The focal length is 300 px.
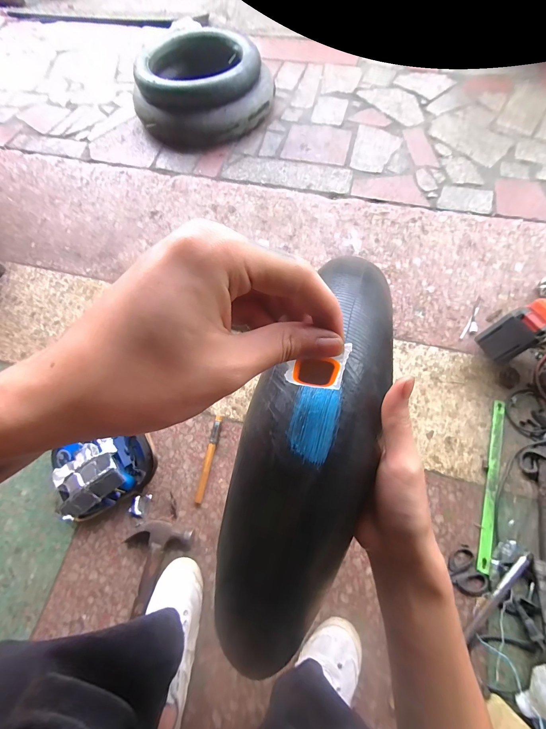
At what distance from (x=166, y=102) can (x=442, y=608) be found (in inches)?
52.70

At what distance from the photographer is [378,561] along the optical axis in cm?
21.6

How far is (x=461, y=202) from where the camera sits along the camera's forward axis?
2.859 feet

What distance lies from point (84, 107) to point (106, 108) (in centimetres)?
8.6

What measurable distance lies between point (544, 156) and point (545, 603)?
1.21 metres

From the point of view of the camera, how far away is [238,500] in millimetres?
203

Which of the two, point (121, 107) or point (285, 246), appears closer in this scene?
point (285, 246)

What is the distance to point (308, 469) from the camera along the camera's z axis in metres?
0.18

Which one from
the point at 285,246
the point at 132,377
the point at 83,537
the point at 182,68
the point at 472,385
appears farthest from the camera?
the point at 182,68

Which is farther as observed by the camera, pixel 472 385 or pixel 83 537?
pixel 472 385

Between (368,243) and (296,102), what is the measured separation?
70.1cm

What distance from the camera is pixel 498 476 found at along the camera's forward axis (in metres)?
0.59

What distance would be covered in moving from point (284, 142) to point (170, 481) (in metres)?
1.10

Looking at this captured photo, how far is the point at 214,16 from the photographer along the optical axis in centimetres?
155.1

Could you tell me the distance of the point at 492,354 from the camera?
0.61 meters

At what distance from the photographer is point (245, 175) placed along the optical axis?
943 mm

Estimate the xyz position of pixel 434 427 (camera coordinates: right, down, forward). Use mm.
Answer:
(345, 134, 635)

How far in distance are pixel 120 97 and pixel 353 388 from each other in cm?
155.3

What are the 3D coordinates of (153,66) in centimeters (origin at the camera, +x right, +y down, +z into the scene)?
(-39.6, -98.7, 98.2)

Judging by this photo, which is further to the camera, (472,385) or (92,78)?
(92,78)

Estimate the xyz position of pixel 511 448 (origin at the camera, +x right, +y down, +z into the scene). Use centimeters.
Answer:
(48.9, 17.3, 60.8)

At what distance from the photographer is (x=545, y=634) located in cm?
48.9

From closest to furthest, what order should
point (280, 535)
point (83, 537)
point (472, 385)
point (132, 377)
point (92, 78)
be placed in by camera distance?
point (132, 377)
point (280, 535)
point (83, 537)
point (472, 385)
point (92, 78)
